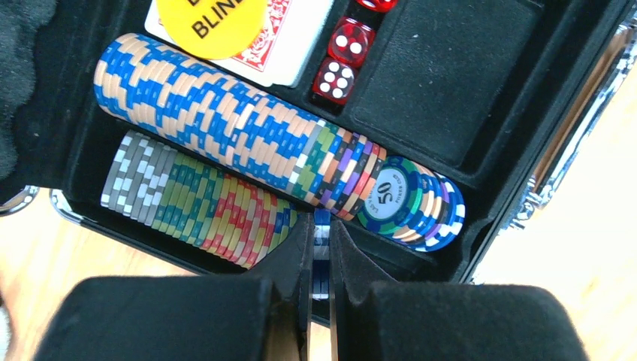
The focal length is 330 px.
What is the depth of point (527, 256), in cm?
19.7
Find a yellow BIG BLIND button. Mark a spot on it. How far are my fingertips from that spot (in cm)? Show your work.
Where the fingertips would meet: at (322, 224), depth: about 14.9 cm
Yellow BIG BLIND button: at (213, 28), depth: about 14.1 cm
Ahead = object depth - fingertip depth = 14.1 - 14.9 = -0.8 cm
Right of the fingertips: about -4.8 cm
Down from the fingertips: about -8.7 cm
Distance = sqrt(ahead^2 + right^2 + down^2) = sqrt((-0.8)^2 + (-4.8)^2 + (-8.7)^2) = 10.0 cm
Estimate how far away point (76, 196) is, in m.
0.148
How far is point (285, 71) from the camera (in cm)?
14.8
